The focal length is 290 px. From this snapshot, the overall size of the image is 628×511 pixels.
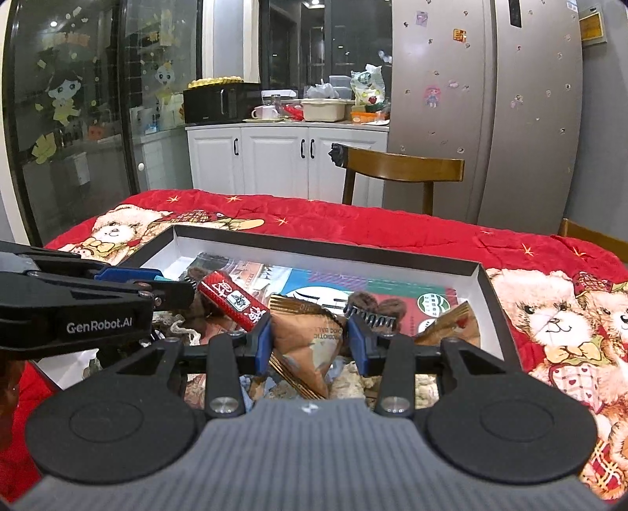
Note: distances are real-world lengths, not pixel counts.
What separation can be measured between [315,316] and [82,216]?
176.4 centimetres

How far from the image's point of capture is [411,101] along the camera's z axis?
1044 mm

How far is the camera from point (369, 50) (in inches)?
64.39

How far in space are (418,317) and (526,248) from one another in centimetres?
24.5

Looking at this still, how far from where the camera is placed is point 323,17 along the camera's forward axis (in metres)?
1.62

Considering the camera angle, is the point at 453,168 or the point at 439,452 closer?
the point at 439,452

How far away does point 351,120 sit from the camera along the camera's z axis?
5.432ft

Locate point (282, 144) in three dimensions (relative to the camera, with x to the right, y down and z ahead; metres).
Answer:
(-0.171, -0.625, 1.661)

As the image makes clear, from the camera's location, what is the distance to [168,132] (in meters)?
1.80

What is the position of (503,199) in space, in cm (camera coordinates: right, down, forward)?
(86.3, -22.6, 109.0)

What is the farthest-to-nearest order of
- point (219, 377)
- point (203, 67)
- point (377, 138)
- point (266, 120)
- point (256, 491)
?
point (203, 67) > point (266, 120) > point (377, 138) > point (219, 377) > point (256, 491)

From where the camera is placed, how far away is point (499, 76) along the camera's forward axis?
0.86 m

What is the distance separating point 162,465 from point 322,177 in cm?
171.4

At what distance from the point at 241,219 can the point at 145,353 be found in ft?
1.16

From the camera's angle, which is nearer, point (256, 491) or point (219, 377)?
point (256, 491)

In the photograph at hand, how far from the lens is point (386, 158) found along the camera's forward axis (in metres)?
0.94

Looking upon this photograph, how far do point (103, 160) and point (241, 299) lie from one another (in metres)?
1.74

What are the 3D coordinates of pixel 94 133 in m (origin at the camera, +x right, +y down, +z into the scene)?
(-1.234, -0.661, 1.229)

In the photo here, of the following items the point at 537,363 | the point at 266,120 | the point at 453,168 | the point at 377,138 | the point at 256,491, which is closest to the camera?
the point at 256,491

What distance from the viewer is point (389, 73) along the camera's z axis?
1.55m

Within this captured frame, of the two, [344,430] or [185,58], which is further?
[185,58]

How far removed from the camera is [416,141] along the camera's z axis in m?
1.12

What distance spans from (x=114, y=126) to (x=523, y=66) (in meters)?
2.14
